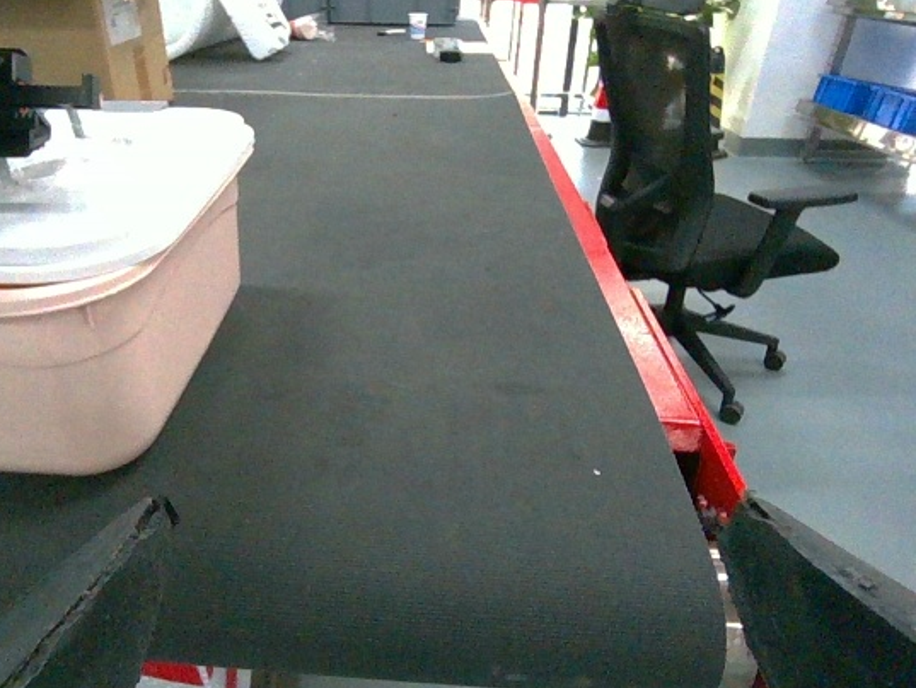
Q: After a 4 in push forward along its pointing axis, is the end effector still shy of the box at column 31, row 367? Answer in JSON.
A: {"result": true}
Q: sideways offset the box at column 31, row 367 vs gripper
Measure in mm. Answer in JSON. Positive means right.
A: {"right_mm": -200}
